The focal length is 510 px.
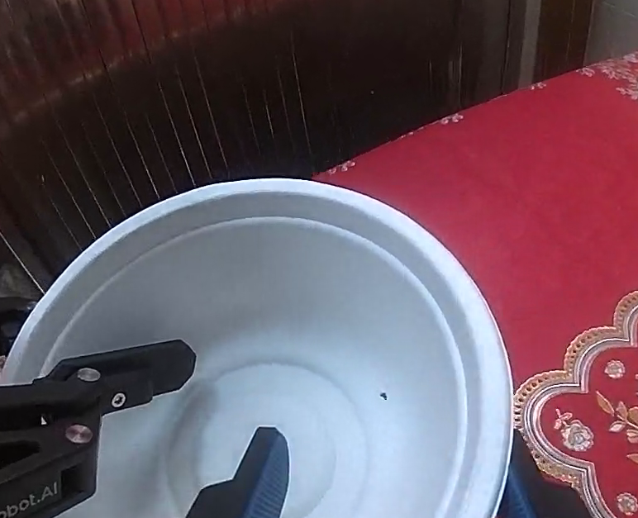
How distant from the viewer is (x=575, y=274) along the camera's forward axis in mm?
284

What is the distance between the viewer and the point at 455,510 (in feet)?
0.313

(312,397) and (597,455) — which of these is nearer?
(312,397)

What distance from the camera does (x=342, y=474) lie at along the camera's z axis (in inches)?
6.00

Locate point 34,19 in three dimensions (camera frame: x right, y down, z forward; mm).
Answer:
(-266, -223, 378)

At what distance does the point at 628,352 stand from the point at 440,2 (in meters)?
0.519

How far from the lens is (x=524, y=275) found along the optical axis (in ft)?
0.951

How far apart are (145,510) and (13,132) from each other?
1.389ft

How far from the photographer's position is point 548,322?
0.265 m

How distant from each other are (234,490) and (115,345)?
0.097m

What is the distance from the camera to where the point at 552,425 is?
22.4 centimetres

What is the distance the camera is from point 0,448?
0.318ft

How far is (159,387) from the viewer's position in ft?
0.536

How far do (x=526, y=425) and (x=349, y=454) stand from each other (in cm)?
11.9

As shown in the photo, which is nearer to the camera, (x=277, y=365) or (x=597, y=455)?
(x=277, y=365)

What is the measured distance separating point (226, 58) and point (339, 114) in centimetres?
17.7

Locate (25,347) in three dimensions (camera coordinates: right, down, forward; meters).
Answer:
(-0.098, 0.026, 0.146)

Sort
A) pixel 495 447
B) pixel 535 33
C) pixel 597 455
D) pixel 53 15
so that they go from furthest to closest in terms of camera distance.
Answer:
1. pixel 535 33
2. pixel 53 15
3. pixel 597 455
4. pixel 495 447

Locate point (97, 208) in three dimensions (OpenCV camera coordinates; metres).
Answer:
(-0.249, -0.060, 0.531)

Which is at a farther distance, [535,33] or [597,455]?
[535,33]

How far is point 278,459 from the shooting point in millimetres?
111

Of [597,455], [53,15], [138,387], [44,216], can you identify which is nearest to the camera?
[138,387]

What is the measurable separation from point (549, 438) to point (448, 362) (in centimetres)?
13.6
